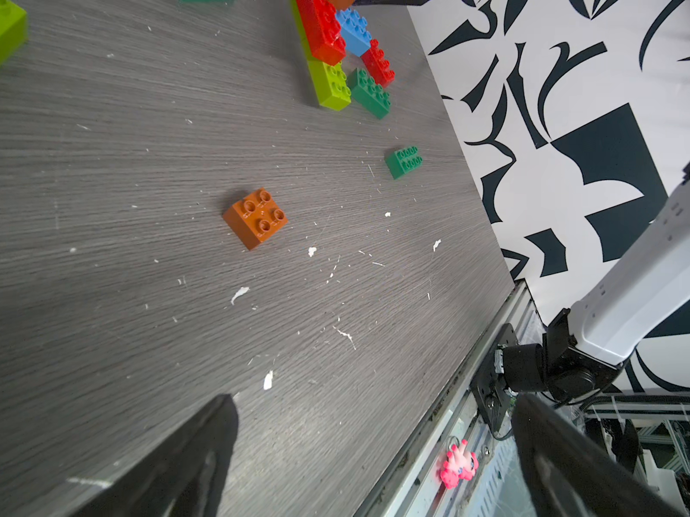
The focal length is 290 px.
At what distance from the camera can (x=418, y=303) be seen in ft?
1.183

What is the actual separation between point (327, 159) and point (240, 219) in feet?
0.473

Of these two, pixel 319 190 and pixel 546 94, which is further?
pixel 546 94

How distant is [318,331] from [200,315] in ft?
0.304

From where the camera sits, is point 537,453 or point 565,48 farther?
point 565,48

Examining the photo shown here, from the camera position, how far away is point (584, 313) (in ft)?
1.077

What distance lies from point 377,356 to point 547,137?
0.609m

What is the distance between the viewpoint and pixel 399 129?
1.522 feet

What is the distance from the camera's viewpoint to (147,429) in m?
0.162

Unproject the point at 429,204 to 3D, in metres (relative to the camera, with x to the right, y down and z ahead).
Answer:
(0.141, -0.083, 0.460)

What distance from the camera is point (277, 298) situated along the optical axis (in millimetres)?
233

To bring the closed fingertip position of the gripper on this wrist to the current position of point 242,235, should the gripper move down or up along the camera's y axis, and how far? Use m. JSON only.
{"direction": "up", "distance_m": 0.064}

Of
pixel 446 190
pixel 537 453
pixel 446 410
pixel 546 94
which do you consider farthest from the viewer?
pixel 546 94

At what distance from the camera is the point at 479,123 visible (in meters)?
0.671

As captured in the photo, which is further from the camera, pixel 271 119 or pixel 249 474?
pixel 271 119

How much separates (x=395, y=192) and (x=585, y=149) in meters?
0.468

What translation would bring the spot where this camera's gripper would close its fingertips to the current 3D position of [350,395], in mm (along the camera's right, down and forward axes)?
(-2, 63, 157)

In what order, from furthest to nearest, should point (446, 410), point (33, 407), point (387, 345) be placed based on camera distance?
point (446, 410)
point (387, 345)
point (33, 407)

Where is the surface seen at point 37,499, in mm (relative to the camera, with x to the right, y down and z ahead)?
(-126, 93, 135)

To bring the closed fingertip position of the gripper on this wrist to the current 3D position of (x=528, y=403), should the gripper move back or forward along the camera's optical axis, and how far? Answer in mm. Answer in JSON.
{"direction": "back", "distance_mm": 17}

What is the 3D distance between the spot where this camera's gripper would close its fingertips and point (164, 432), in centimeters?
13.2

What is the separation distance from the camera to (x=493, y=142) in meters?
0.661

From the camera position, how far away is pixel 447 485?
0.965 ft

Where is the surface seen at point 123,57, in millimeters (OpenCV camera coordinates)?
(-150, -129, 206)

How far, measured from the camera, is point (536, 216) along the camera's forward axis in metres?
0.636

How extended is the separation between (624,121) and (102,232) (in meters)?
0.783

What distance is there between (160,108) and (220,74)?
0.228 feet
